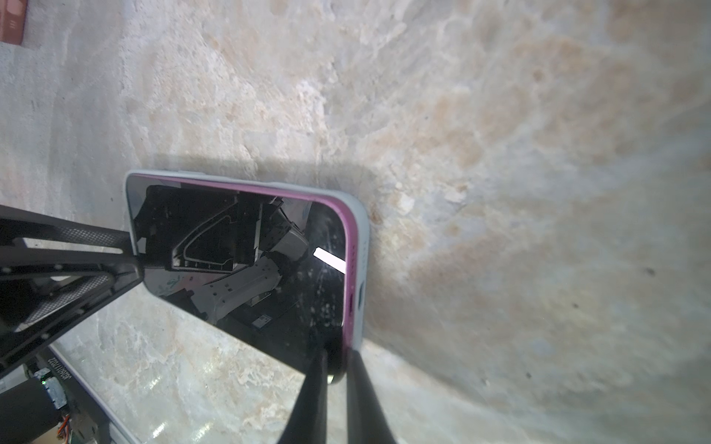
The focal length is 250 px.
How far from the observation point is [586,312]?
72mm

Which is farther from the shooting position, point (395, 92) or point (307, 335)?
point (307, 335)

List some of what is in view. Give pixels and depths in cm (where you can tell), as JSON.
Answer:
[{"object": "grey phone case", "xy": [359, 269], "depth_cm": 9.3}, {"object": "glass", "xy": [250, 269]}]

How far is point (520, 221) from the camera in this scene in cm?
7.5

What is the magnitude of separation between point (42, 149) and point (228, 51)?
234mm

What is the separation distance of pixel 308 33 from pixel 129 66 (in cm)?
12.0

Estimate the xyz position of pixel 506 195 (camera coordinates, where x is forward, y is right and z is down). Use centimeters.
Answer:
(7.5, 5.1, -0.8)

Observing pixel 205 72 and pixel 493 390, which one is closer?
pixel 493 390

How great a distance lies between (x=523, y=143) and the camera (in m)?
0.07

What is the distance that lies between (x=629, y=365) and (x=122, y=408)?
377mm

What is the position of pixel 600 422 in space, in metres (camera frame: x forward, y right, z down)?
(0.076, 0.081, 0.057)

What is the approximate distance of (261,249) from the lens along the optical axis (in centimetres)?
10.9

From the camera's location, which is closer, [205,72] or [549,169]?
[549,169]

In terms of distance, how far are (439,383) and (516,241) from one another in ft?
0.19

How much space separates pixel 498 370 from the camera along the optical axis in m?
0.09

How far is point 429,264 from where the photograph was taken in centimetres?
9.0

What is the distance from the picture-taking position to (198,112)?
0.12 meters

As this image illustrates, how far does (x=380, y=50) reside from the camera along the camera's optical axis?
83 mm
